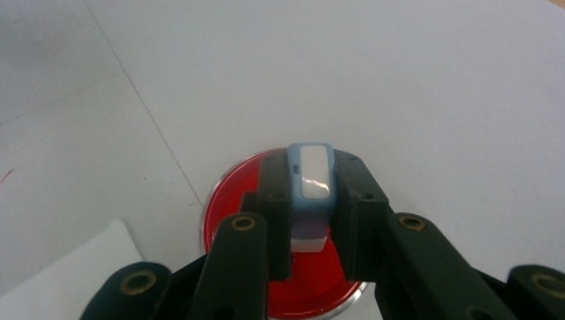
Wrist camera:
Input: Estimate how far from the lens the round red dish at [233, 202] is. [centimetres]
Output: approx. 13.7 cm
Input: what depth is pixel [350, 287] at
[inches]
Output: approx. 4.7 in
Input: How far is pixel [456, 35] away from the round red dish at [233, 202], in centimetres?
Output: approx. 19.5 cm
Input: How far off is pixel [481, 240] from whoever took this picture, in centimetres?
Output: approx. 14.1 cm
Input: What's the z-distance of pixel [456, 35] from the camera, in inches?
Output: approx. 8.3 in
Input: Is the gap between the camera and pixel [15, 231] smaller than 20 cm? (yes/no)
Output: yes
